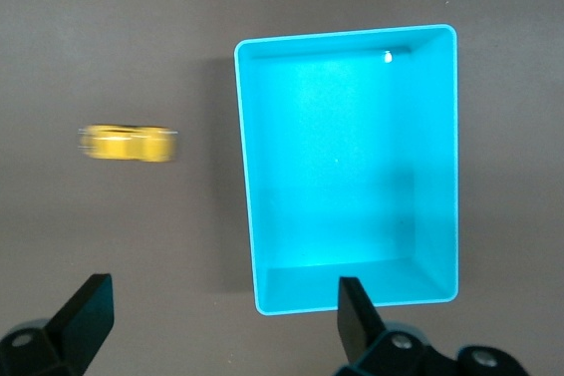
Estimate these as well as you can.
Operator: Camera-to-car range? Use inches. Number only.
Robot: 20.1
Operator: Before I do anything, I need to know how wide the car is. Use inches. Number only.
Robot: 1.8
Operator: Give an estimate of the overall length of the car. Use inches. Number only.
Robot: 5.2
